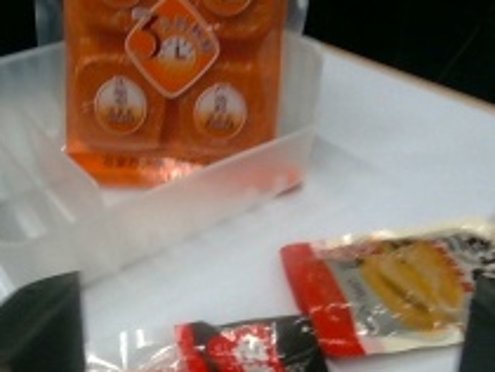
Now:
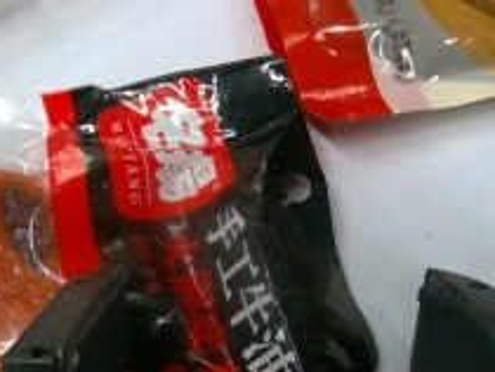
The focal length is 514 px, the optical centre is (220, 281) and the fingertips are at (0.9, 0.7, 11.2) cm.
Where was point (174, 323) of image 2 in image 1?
out of view
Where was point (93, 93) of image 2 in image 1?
[203, 326]
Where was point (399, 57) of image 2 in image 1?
[369, 323]
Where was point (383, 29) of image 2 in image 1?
[360, 309]
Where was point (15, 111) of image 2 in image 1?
[160, 336]
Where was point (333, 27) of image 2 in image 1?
[334, 303]
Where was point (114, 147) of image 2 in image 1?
[221, 361]
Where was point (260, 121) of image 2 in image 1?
[297, 350]
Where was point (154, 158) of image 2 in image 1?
[242, 369]
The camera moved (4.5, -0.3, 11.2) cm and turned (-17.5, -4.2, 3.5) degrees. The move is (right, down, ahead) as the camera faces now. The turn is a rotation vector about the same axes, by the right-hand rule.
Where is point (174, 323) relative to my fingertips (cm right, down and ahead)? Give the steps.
Same point in image 1: out of view, so can't triangulate
Estimated depth ≈ 10.3 cm
Right of the camera = (x - centre x) × depth / focal length = (174 - 220) × 10.3 / 514 = -0.9 cm
Down from the camera = (y - centre y) × depth / focal length = (323 - 281) × 10.3 / 514 = 0.8 cm
Offset = (right, down, depth) - fingertips = (-0.9, 0.8, 10.3) - (0.9, 0.7, 11.2) = (-1.8, 0.1, -0.9) cm
Between the fingers? yes
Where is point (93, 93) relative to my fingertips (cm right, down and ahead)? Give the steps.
Same point in image 1: (203, 326)
Lens distortion: small
Without the rotation = (203, 326) rotated by (17.5, 4.2, -3.5) degrees = (239, 167)
Disparity in x = 239 - 93 = 146 px
Pixels from centre = 239 - 220 = 19 px
Depth = (focal length × move right - pixels from centre × move ahead) / disparity = (514 × 4.5 - 19 × 11.2) / 146 = (2313 - 212.8) / 146 = 2100.2 / 146 = 14.4 cm
Right of the camera = (x - centre x) × depth / focal length = (93 - 220) × 14.4 / 514 = -3.6 cm
Down from the camera = (y - centre y) × depth / focal length = (93 - 281) × 14.4 / 514 = -5.3 cm
Offset = (right, down, depth) - fingertips = (-3.6, -5.3, 14.4) - (0.9, 0.7, 11.2) = (-4.5, -6.0, 3.2) cm
Between the fingers? no
